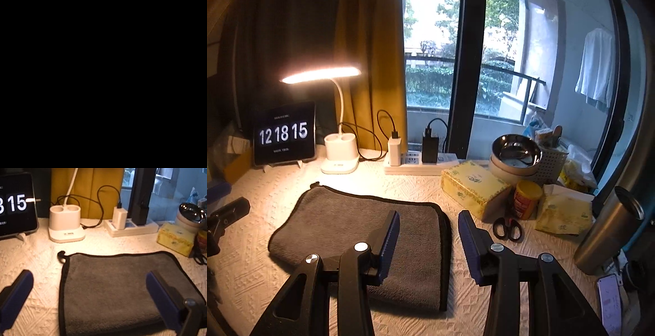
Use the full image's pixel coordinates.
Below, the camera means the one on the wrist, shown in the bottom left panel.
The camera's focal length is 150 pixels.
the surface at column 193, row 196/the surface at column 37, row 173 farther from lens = surface at column 193, row 196
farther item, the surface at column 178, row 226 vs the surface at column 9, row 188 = surface at column 178, row 226
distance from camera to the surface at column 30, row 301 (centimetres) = 23
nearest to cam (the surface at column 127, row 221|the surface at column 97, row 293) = surface at column 97, row 293
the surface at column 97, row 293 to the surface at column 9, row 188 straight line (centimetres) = 36
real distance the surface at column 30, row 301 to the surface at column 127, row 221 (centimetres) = 39
